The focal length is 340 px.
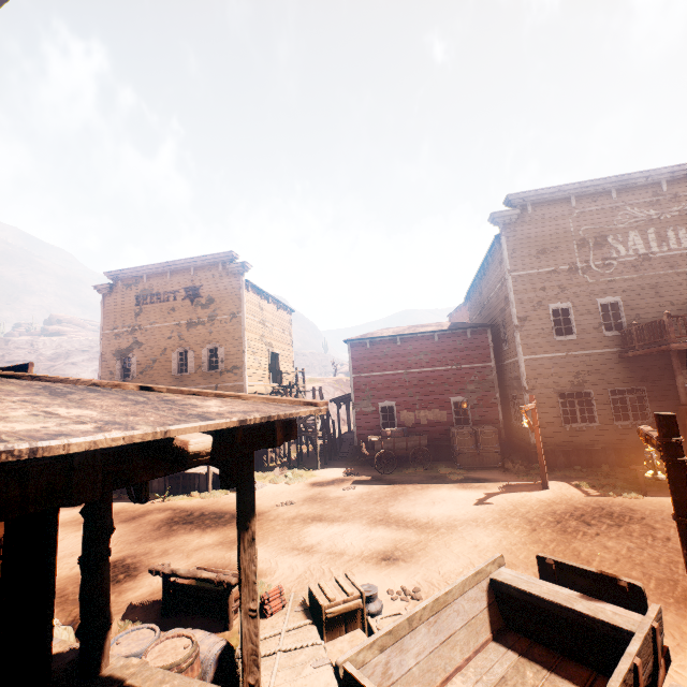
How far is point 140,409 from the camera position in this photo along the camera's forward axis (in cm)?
219

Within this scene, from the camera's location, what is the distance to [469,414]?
1864 centimetres

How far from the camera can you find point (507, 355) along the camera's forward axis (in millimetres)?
17922

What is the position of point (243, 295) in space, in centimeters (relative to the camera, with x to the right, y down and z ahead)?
(-594, -282, 2031)

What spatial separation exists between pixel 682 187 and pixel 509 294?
8.69 meters

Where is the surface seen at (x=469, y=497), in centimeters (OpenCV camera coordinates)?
(445, 544, 1212)

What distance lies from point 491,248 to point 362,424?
1199 centimetres

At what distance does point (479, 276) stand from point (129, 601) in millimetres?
22240

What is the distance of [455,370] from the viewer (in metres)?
19.1

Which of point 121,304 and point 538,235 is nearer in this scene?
point 538,235

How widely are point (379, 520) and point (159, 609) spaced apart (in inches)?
242

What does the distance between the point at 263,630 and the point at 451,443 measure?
49.0ft

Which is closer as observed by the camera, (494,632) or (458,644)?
(458,644)

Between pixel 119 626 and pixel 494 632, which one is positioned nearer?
pixel 494 632

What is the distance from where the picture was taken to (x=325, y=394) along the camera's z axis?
47781 millimetres

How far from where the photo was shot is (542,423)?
50.2ft

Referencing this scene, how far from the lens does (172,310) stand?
21.2 meters

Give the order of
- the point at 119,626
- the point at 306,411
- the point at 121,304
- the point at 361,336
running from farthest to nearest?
the point at 121,304 > the point at 361,336 > the point at 119,626 > the point at 306,411

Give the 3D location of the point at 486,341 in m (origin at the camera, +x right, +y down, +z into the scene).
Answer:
(7.93, -0.09, 19.00)

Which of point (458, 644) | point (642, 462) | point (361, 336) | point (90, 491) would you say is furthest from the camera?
point (361, 336)

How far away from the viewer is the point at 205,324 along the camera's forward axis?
20594mm

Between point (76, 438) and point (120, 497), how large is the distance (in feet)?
59.7

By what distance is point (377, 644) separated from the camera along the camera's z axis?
3133 mm
